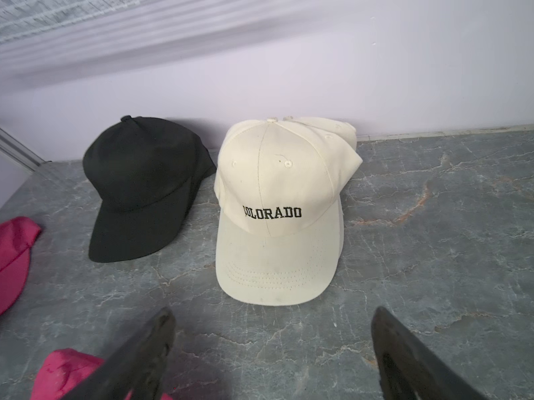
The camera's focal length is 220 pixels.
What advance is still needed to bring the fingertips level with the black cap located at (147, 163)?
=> about 25.4 cm
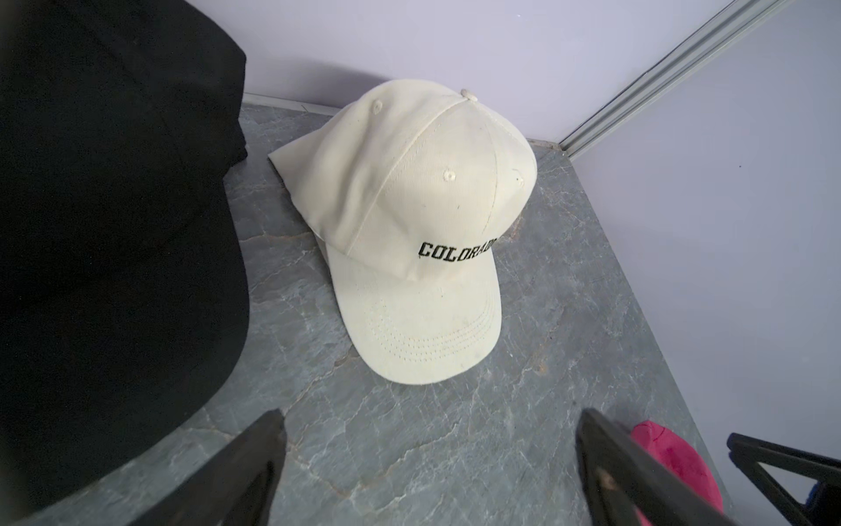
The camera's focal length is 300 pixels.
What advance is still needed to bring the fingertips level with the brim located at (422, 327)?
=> about 13.7 cm
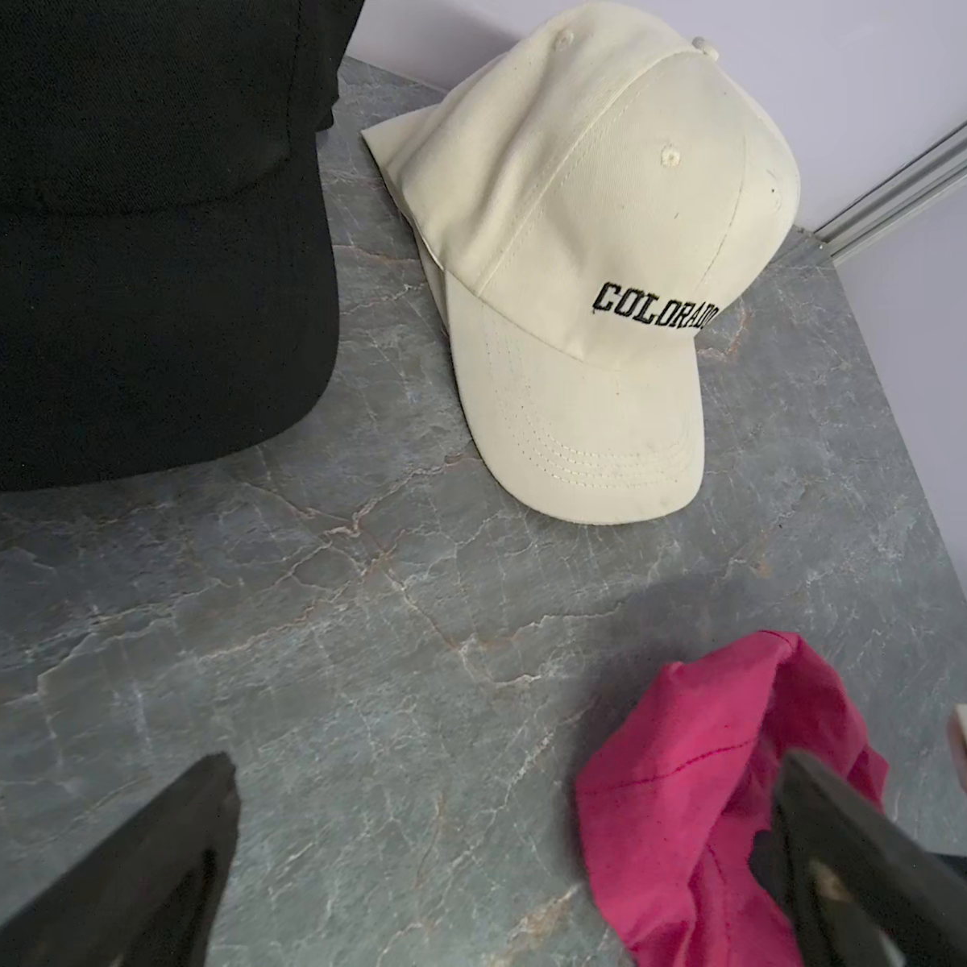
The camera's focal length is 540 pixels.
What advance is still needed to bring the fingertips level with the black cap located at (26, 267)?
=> about 10.5 cm
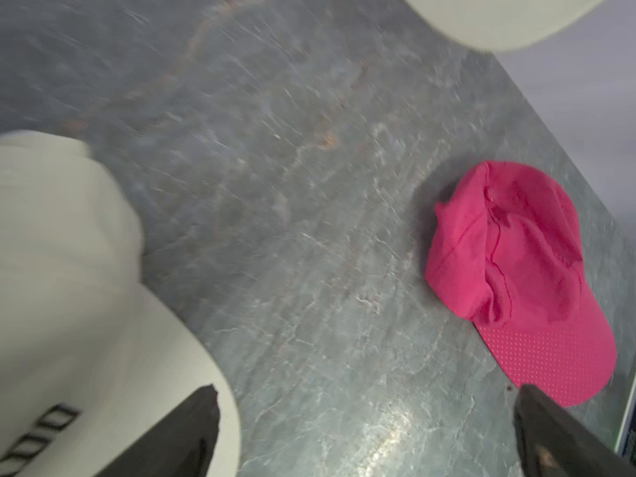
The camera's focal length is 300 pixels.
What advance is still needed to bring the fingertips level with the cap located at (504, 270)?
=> about 17.7 cm
